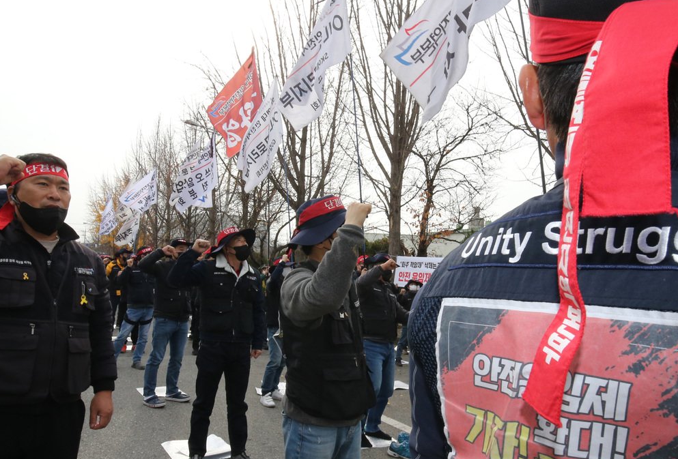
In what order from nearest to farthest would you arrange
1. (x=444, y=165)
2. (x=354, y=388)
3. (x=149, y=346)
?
(x=354, y=388), (x=149, y=346), (x=444, y=165)

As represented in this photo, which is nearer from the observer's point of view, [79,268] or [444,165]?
[79,268]

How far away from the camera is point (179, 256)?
5542 millimetres

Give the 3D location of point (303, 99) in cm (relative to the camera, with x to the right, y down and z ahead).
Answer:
(-43, -159, 661)

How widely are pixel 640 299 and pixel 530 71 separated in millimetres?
537

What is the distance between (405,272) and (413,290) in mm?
355

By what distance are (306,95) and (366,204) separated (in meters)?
4.33

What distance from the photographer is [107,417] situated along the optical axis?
3.11 meters

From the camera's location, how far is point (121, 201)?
45.4 feet

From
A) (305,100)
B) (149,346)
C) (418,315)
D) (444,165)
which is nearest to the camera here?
(418,315)

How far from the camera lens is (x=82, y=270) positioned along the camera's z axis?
293 centimetres

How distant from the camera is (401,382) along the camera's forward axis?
9.34 m

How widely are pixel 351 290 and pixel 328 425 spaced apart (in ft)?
2.61

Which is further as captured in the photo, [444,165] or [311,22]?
[444,165]

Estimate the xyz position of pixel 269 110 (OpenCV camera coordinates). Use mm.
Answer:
(-993, -1701, 7793)

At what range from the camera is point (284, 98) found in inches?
266

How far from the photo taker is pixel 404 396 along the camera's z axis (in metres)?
8.15

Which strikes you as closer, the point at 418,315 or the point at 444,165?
the point at 418,315

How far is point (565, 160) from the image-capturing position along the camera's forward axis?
0.89m

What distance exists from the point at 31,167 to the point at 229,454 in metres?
3.42

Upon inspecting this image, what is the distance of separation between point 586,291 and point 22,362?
2566mm

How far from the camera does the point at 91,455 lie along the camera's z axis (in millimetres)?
5019

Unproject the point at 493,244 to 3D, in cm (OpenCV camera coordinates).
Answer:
(28, 3, 97)
